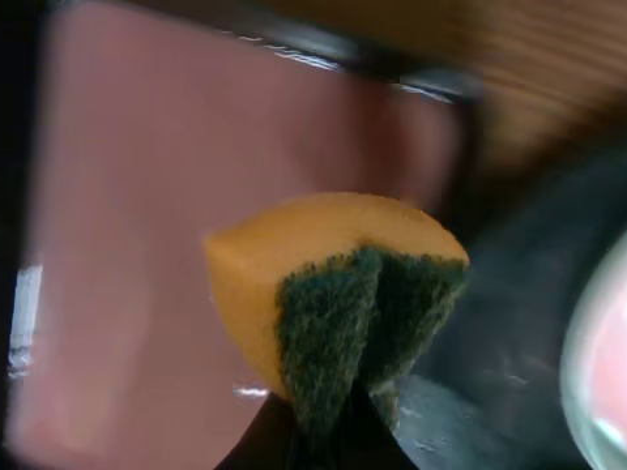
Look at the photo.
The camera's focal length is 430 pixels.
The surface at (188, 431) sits 22.4 centimetres from the camera.
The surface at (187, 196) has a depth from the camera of 19.0 centimetres.
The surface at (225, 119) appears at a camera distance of 18.0 centimetres.
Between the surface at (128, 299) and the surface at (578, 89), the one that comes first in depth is the surface at (578, 89).
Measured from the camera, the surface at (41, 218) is 19.7 centimetres away.
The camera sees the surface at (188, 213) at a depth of 19.2 centimetres.
